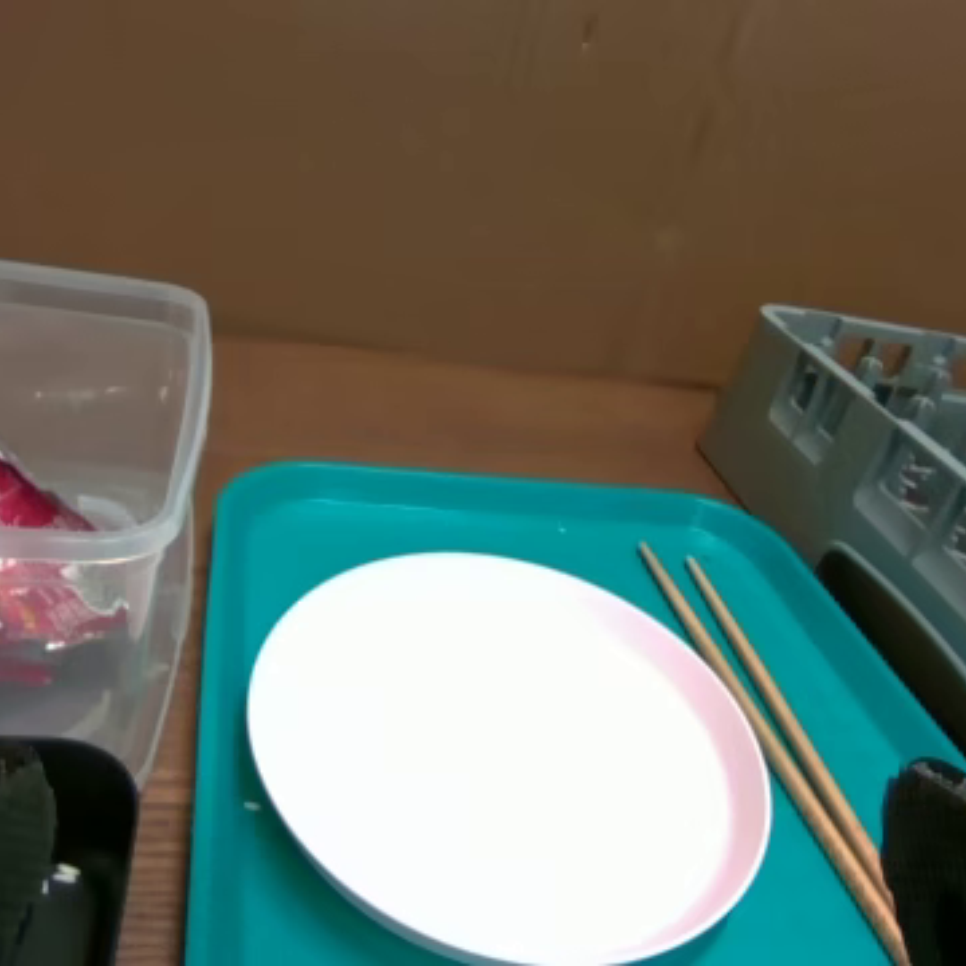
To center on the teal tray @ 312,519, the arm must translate left.
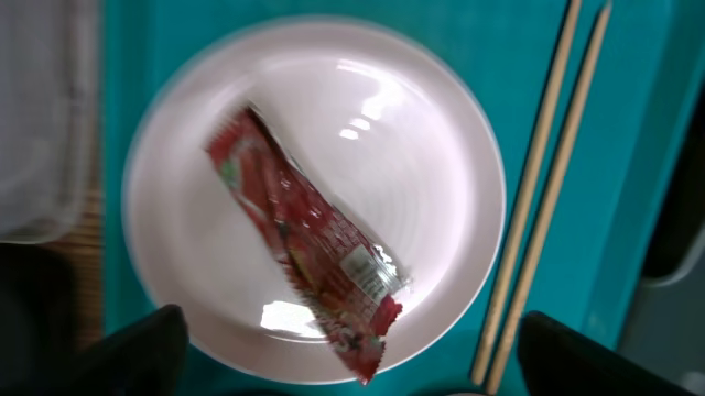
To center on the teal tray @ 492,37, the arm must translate right.
